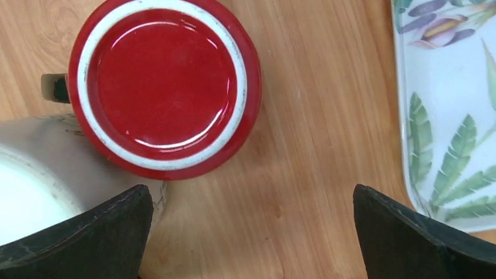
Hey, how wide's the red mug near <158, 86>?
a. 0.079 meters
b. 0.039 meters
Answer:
a
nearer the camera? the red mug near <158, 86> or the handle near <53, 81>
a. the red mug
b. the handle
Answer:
a
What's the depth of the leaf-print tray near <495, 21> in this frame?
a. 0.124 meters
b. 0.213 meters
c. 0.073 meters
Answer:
b
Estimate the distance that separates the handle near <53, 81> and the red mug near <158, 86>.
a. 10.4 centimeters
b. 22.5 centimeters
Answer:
a
